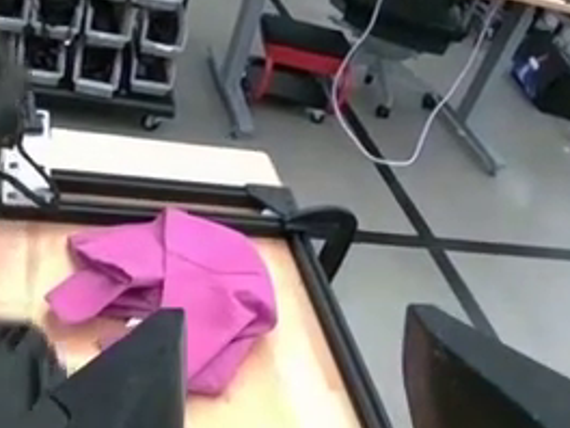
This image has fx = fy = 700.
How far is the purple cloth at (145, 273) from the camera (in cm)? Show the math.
Real size: about 22.1 cm
Edge pixels: (74, 235), (260, 336)
Size in pixels = sqrt((260 - 74)^2 + (336 - 235)^2) = 212 px
Distance = focal length * real size / size in pixels = 700 * 22.1 / 212 = 73.0 cm
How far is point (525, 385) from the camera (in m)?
0.07
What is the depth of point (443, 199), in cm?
279.6
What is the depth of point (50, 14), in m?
2.30
